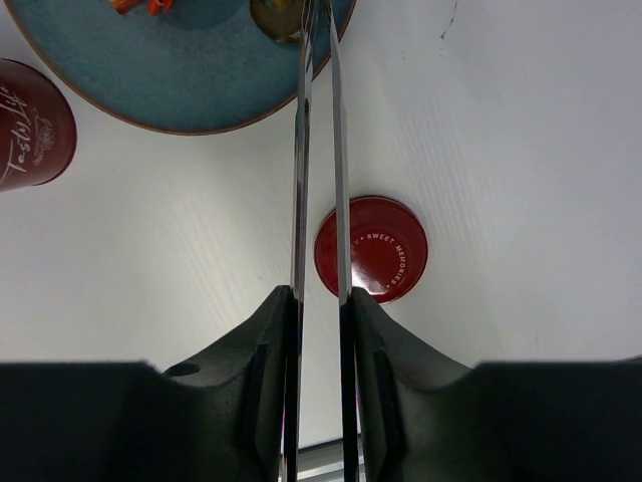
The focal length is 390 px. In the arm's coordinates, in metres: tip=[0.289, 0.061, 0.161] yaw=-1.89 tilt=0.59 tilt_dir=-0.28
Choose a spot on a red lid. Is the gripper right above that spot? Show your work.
Red lid: pixel (388, 238)
Where the gripper would land: (328, 218)
Gap right in the picture ≈ 0.042 m
Gap up in the picture ≈ -0.010 m
Picture right, in the arm's axes = (cos(yaw), sin(yaw)) = (cos(-1.89), sin(-1.89)) = (-0.314, -0.949)
Picture up, in the arm's axes = (-sin(yaw), cos(yaw)) = (0.949, -0.314)
Move = gap right * picture right + gap up * picture up = 0.042 * (-0.314, -0.949) + (-0.010) * (0.949, -0.314) = (-0.023, -0.037) m
Goal = tip + move = (0.289, 0.061) + (-0.023, -0.037) = (0.266, 0.024) m
Distance to move = sqrt((-0.023)^2 + (-0.037)^2) = 0.044 m
Lined up (within 0.02 m)? 0.044 >= 0.02, so no
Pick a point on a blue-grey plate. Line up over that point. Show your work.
Blue-grey plate: pixel (195, 69)
Where the gripper would land: (328, 218)
Gap right in the picture ≈ -0.085 m
Gap up in the picture ≈ 0.101 m
Picture right, in the arm's axes = (cos(yaw), sin(yaw)) = (cos(-1.89), sin(-1.89)) = (-0.314, -0.949)
Picture up, in the arm's axes = (-sin(yaw), cos(yaw)) = (0.949, -0.314)
Move = gap right * picture right + gap up * picture up = -0.085 * (-0.314, -0.949) + 0.101 * (0.949, -0.314) = (0.123, 0.049) m
Goal = tip + move = (0.289, 0.061) + (0.123, 0.049) = (0.412, 0.110) m
Distance to move = sqrt(0.123^2 + 0.049^2) = 0.132 m
Lined up already (within 0.02 m)? 0.132 >= 0.02, so no
